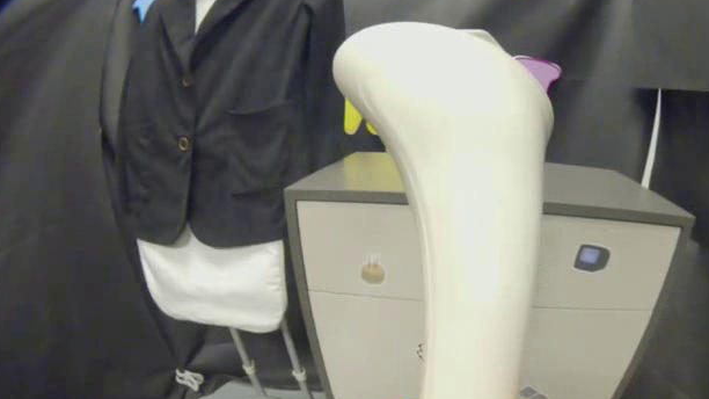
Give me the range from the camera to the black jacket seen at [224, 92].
About 57.3 cm
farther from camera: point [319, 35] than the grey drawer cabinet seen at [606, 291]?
Yes
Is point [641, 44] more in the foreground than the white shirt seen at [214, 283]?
No
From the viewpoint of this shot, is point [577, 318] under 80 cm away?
Yes
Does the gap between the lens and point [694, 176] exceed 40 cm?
Yes
